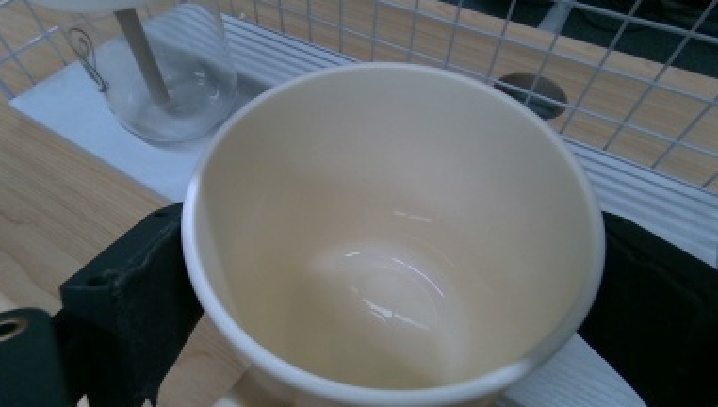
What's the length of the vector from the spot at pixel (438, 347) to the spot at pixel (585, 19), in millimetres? Around 1744 millimetres, point to point.
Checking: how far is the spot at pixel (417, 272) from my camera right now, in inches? Roughly 5.6 inches from the viewpoint.
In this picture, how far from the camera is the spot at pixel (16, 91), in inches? Its depth is about 11.1 inches.
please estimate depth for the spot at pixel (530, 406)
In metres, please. I'd estimate 0.156 metres.
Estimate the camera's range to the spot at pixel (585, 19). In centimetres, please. I'd say 150.6 centimetres.
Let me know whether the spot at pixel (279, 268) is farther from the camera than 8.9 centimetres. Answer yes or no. yes
